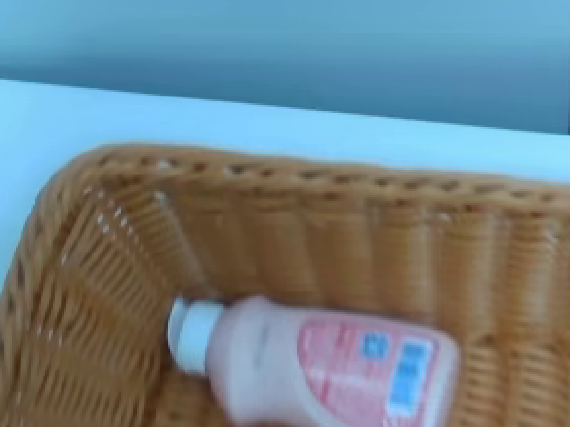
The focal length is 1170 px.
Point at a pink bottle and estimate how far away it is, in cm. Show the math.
Pixel: (360, 383)
Edge pixels: (169, 342), (449, 405)
Span in pixels = √((449 - 169)² + (405 - 342)²) = 287 px
Physical span ≈ 11.2 cm
Depth = focal length · physical span / span in pixels = 1170 · 11.2 / 287 = 45.7 cm
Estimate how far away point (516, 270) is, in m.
0.445
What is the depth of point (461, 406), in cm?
46.7
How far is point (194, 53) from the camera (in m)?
0.547
